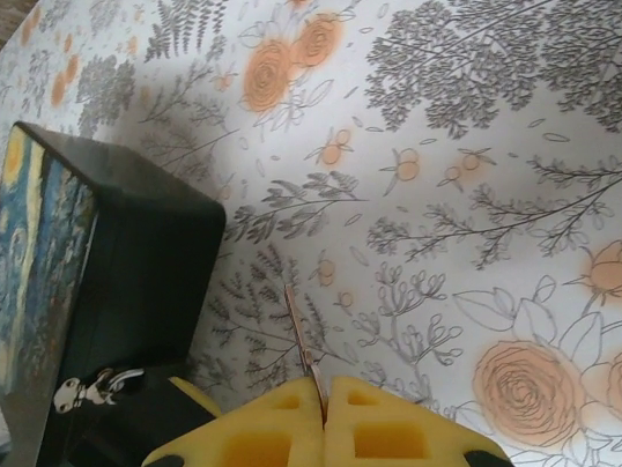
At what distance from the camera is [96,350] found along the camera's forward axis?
255 millimetres

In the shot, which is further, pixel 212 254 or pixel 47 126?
pixel 47 126

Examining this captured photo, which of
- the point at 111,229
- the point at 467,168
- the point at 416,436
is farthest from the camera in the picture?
the point at 111,229

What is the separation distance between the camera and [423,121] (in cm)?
20.4

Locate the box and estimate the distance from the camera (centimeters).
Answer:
(106,265), 24.3 centimeters

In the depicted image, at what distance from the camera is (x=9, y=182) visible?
13.25 inches

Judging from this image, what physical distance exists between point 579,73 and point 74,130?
47.6 centimetres

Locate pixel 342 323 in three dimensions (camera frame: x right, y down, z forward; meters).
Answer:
(0.016, 0.045, 0.228)

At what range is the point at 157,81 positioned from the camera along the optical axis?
0.368 metres

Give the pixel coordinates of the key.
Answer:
(306, 355)

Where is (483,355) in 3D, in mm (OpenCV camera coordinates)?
(69, 49, 180)

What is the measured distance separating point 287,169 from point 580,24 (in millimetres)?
155

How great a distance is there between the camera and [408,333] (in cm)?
20.3

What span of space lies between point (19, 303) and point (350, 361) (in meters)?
0.230

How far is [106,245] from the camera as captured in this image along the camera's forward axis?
24.0 cm

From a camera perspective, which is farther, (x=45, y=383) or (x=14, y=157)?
(x=14, y=157)

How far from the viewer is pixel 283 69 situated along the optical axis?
268 mm

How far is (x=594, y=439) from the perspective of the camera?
0.502ft

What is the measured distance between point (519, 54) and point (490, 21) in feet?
0.069
